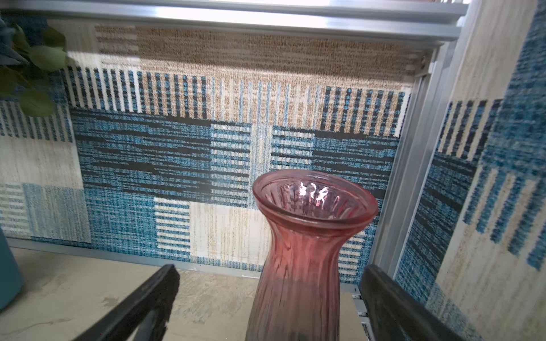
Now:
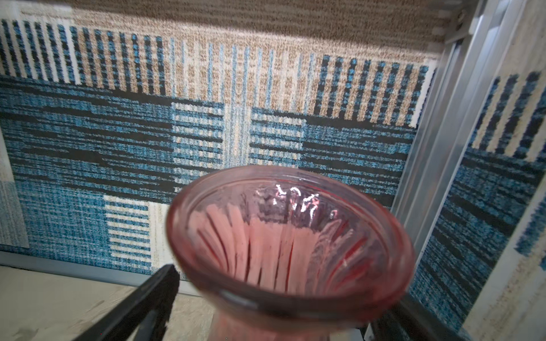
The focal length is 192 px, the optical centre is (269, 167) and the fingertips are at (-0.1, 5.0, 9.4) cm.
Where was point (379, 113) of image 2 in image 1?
[370, 127]
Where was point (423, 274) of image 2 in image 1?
[409, 250]
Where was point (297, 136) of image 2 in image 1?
[308, 146]
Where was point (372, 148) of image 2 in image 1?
[366, 154]
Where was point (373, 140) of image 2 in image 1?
[366, 148]
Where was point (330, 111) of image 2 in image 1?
[332, 127]
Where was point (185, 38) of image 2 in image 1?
[223, 77]
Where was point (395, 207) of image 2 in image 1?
[386, 199]
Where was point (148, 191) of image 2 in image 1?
[190, 193]
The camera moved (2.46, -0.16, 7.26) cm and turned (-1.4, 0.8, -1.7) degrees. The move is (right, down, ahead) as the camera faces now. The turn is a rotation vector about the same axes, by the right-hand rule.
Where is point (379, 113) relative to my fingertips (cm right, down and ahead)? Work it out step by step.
In image 1: (370, 127)
Lens distortion: small
Corrected for the turn = (370, 127) rotated by (1.4, -0.8, 1.7) degrees = (368, 125)
Disparity in y = 125 - 113 = 12 px
Pixels from centre = 125 - 167 = -42 px
Depth = (focal length * move down - pixels from centre * move ahead) / disparity = (192 * (-0.16) - (-42) * 7.26) / 12 = (-30.72 - (-304.92)) / 12 = 274.2 / 12 = 22.8 cm
Right of the camera ≈ 13.1 cm
Down from the camera ≈ -6.1 cm
From the fingertips = (right, down, depth) - fingertips = (13.1, -6.1, 22.8) - (-0.1, 5.0, 9.4) = (13.2, -11.1, 13.4) cm
Between the fingers? no
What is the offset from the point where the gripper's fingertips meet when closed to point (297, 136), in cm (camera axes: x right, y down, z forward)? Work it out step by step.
In image 1: (308, 146)
Lens distortion: small
Corrected for the turn = (308, 146) rotated by (1.4, -0.8, 1.7) degrees = (306, 142)
Disparity in x = 306 - 297 = 9 px, too small to triangulate
Depth ≈ 24.2 cm
Right of the camera ≈ 3.4 cm
Down from the camera ≈ -3.7 cm
From the fingertips = (right, down, depth) - fingertips = (3.4, -3.7, 24.2) - (-0.1, 5.0, 9.4) = (3.5, -8.7, 14.8) cm
Between the fingers? no
